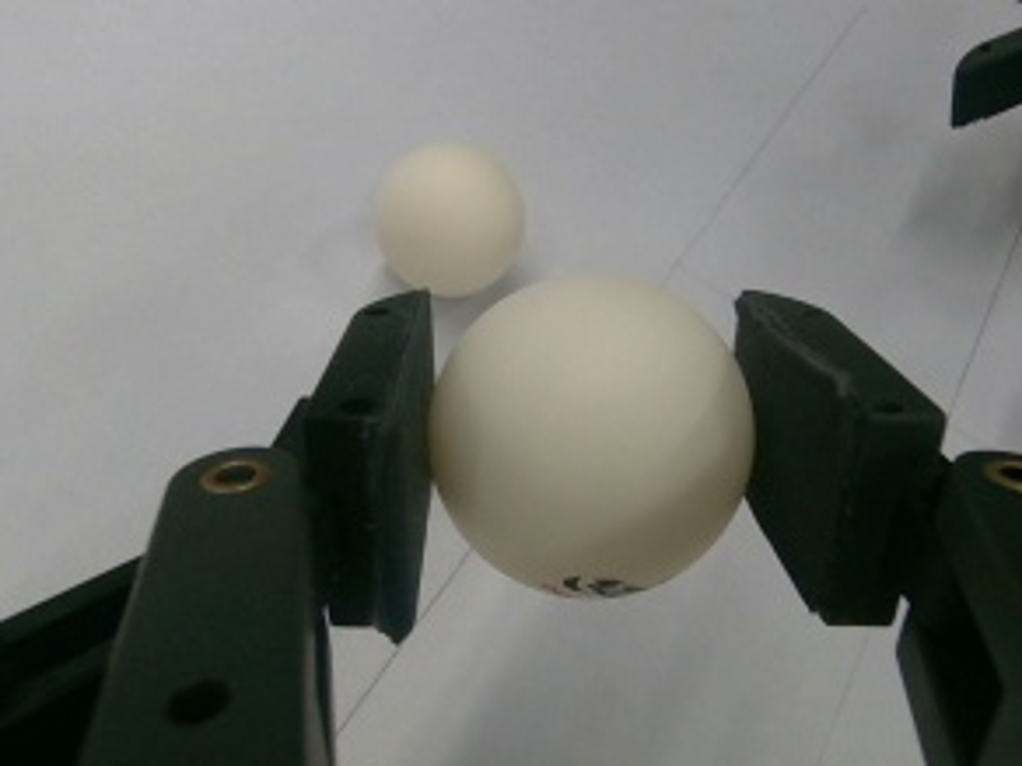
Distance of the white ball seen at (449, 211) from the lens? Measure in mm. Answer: That's 186 millimeters.
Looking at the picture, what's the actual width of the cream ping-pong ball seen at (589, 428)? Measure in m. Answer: The cream ping-pong ball seen at (589, 428): about 0.043 meters.
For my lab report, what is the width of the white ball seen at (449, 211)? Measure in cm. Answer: About 3.8 centimeters.
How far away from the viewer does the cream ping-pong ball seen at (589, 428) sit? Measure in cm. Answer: Depth: 9.1 centimeters.
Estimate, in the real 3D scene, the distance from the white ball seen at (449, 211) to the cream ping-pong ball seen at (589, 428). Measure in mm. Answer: The distance is about 112 millimeters.
